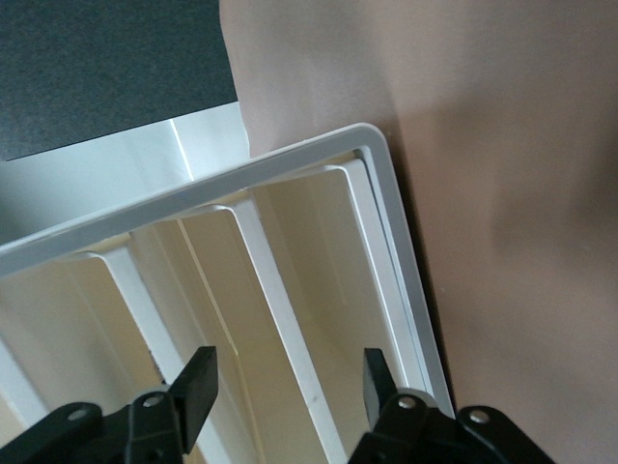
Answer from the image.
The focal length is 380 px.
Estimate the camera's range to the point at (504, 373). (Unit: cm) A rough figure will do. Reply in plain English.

From the viewpoint of this photo, the point at (504, 373) is 19 centimetres away.

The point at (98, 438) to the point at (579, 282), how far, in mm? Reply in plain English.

In the real scene, the point at (98, 438) and the point at (579, 282) are separated by 164 millimetres, point to point.

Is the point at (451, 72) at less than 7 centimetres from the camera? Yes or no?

No.

